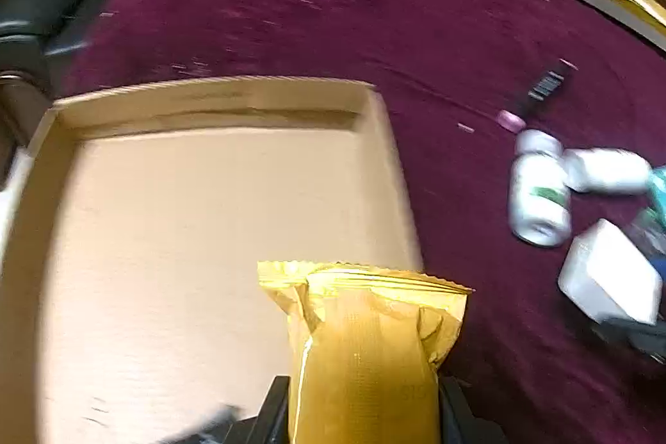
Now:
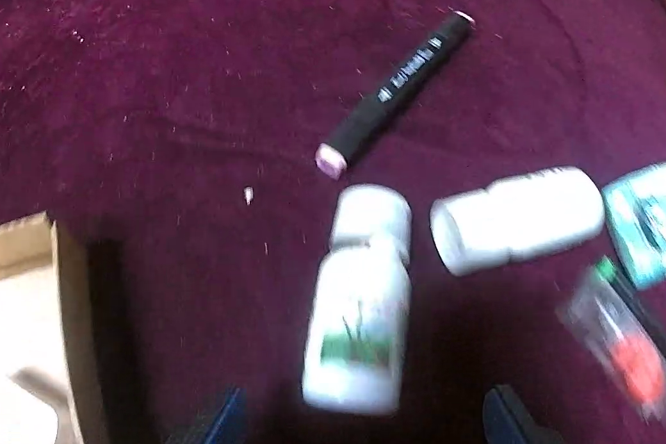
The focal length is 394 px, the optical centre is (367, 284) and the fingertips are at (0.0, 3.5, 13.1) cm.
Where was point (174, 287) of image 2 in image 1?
[423, 159]
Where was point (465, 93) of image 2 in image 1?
[570, 108]
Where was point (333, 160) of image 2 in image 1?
[511, 119]
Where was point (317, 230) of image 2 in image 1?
[504, 152]
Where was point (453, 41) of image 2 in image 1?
[564, 77]
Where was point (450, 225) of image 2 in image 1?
[574, 163]
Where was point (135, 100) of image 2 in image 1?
[374, 57]
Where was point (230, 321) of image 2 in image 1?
[461, 182]
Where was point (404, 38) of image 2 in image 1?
[533, 70]
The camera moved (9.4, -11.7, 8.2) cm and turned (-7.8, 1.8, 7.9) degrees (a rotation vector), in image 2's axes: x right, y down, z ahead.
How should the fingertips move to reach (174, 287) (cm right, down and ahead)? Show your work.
In image 1: (423, 159)
Lens distortion: too large to triangulate
Depth by eye ≈ 15.1 cm
Right of the camera ≈ -8.1 cm
Down from the camera ≈ 0.1 cm
Offset = (right, down, depth) - fingertips = (-8.1, 0.1, 15.1) - (0.0, 3.5, 13.1) = (-8.1, -3.4, 2.0) cm
Would closing now pinch that exact spot? no
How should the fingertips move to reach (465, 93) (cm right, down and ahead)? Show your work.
In image 1: (570, 108)
Lens distortion: too large to triangulate
Depth by eye ≈ 20.1 cm
Right of the camera ≈ 5.6 cm
Down from the camera ≈ -10.9 cm
Offset = (right, down, depth) - fingertips = (5.6, -10.9, 20.1) - (0.0, 3.5, 13.1) = (5.6, -14.4, 7.0) cm
Would closing now pinch that exact spot? no
